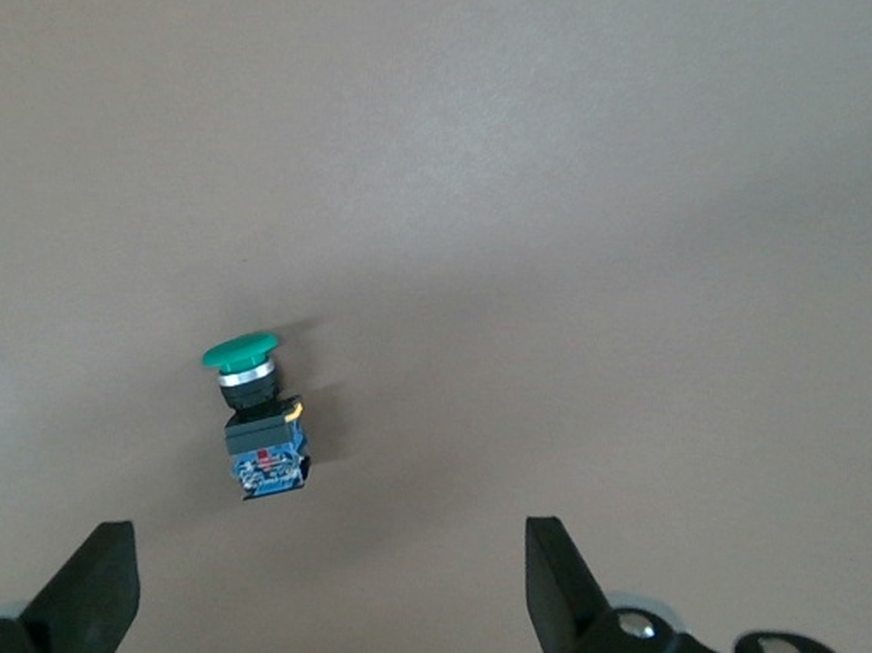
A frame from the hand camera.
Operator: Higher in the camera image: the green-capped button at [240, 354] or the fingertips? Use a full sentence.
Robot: The green-capped button at [240, 354] is higher in the camera image.
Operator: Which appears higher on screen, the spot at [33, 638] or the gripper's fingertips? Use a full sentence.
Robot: The gripper's fingertips are higher in the camera image.
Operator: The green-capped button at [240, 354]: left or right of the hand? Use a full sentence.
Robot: Relative to my fingers, the green-capped button at [240, 354] is on my left.
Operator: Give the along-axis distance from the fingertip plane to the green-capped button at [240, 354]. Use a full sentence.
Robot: Along the gripper's pointing direction, the green-capped button at [240, 354] lies ahead of the fingertips by 0.168 meters.
